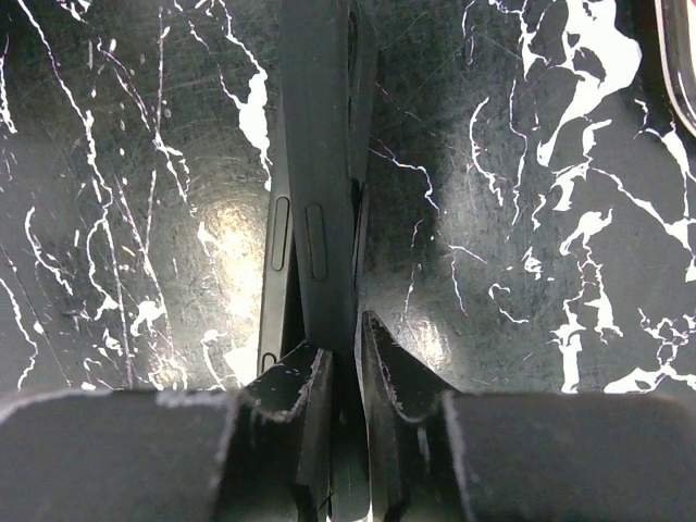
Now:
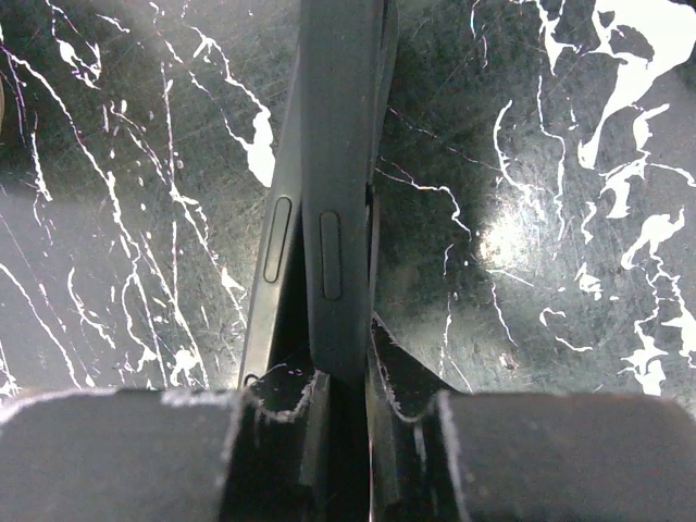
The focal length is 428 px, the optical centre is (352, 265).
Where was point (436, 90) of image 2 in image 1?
[425, 78]
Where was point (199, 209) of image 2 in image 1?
[183, 161]
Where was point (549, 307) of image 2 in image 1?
[498, 282]
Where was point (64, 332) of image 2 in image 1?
[14, 274]
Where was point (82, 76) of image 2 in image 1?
[68, 6]
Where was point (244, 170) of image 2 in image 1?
[234, 127]
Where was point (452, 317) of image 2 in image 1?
[415, 285]
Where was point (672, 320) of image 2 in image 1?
[593, 301]
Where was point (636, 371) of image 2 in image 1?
[560, 342]
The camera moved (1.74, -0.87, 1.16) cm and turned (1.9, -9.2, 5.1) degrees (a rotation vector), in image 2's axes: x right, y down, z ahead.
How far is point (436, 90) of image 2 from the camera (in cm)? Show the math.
In image 1: (425, 78)
Lens distortion: small
With the camera's turn undone = (425, 78) rotated by (-1.9, 9.2, -5.1) degrees = (480, 79)
Disparity in x = 480 - 436 = 44 px
Pixels from centre = 480 - 352 = 128 px
Depth = (focal length · move right - pixels from centre · move ahead) / disparity = (428 · 1.74 - 128 · 1.16) / 44 = (744.72 - 148.48) / 44 = 596.24 / 44 = 13.6 cm
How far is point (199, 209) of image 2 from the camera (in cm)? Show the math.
In image 1: (183, 161)
Lens distortion: small
With the camera's turn undone = (183, 161) rotated by (-1.9, 9.2, -5.1) degrees = (252, 192)
Disparity in x = 252 - 199 = 53 px
Pixels from centre = 252 - 352 = -100 px
Depth = (focal length · move right - pixels from centre · move ahead) / disparity = (428 · 1.74 - (-100) · 1.16) / 53 = (744.72 - (-116)) / 53 = 860.72 / 53 = 16.2 cm
